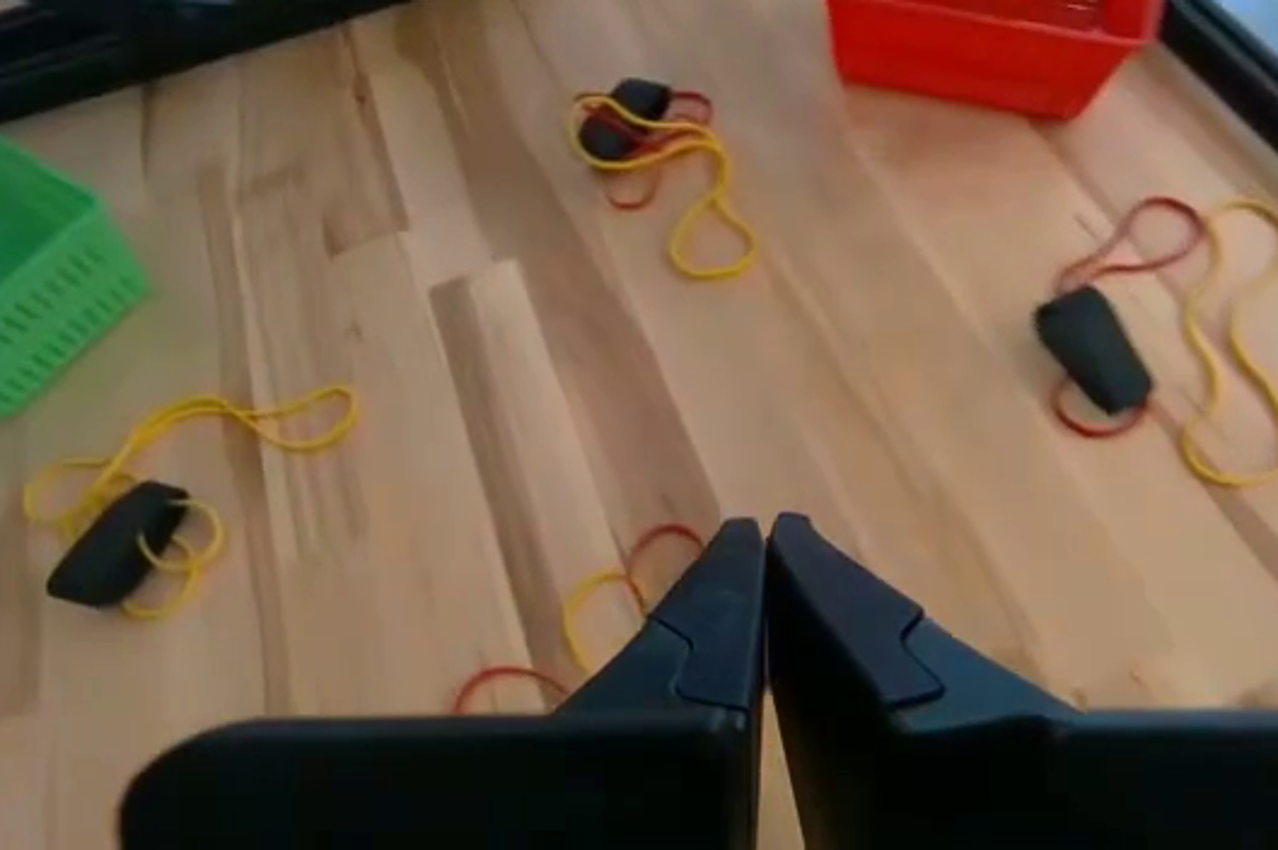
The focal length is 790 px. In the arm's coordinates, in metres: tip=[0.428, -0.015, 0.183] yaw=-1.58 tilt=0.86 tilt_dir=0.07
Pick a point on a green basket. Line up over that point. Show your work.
Green basket: at (30, 281)
Going straight down, the gripper lands at: (773, 725)
Gap right in the picture: about -0.306 m
Gap up in the picture: about 0.168 m
Picture right, in the arm's axes = (cos(yaw), sin(yaw)) = (cos(-1.58), sin(-1.58)) = (-0.009, -1.000)
Picture up, in the arm's axes = (-sin(yaw), cos(yaw)) = (1.000, -0.009)
Move = gap right * picture right + gap up * picture up = -0.306 * (-0.009, -1.000) + 0.168 * (1.000, -0.009) = (0.171, 0.304) m
Target = tip + move = (0.428, -0.015) + (0.171, 0.304) = (0.599, 0.289) m
Length of the move = sqrt(0.171^2 + 0.304^2) = 0.349 m
Lined up to begin with (within 0.02 m)? 0.349 >= 0.02, so no
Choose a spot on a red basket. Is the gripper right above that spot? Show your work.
Red basket: at (1015, 44)
Going straight down, the gripper lands at: (773, 725)
Gap right in the picture: about 0.123 m
Gap up in the picture: about 0.287 m
Picture right, in the arm's axes = (cos(yaw), sin(yaw)) = (cos(-1.58), sin(-1.58)) = (-0.009, -1.000)
Picture up, in the arm's axes = (-sin(yaw), cos(yaw)) = (1.000, -0.009)
Move = gap right * picture right + gap up * picture up = 0.123 * (-0.009, -1.000) + 0.287 * (1.000, -0.009) = (0.286, -0.126) m
Target = tip + move = (0.428, -0.015) + (0.286, -0.126) = (0.714, -0.141) m
Length of the move = sqrt(0.286^2 + (-0.126)^2) = 0.313 m
Lined up (within 0.02 m)? 0.313 >= 0.02, so no
